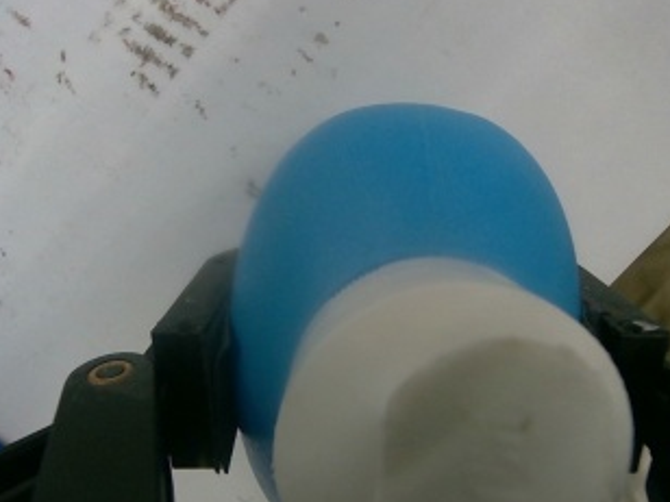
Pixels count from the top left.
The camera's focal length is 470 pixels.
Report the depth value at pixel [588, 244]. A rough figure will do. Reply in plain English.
Roughly 0.23 m from the viewpoint.
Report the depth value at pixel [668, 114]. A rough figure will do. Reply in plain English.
0.22 m, roughly.
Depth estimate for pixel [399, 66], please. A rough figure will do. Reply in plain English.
Its depth is about 0.21 m.
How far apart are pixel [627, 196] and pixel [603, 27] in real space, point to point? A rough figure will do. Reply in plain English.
0.08 m
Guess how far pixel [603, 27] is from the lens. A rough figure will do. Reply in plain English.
Close to 0.21 m.
